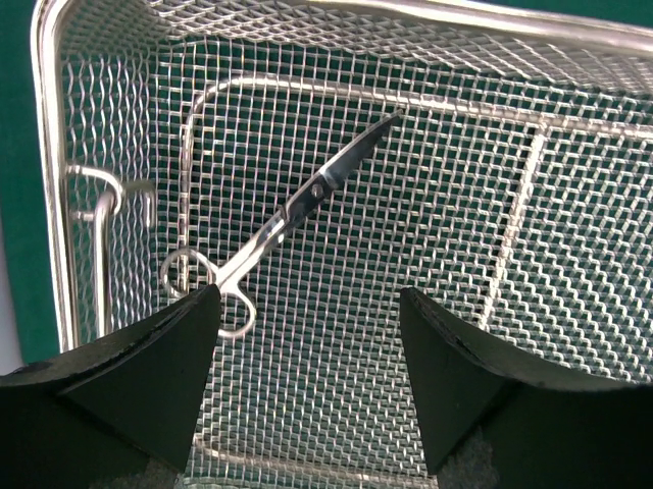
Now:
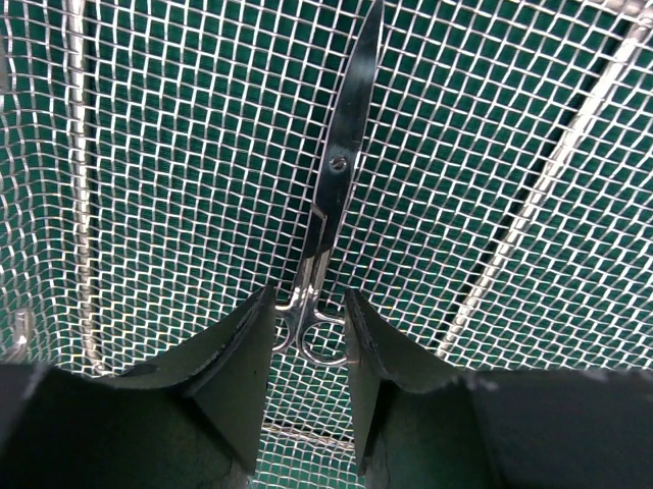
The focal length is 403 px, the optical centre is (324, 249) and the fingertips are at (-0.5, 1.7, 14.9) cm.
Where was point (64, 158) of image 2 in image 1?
[173, 245]
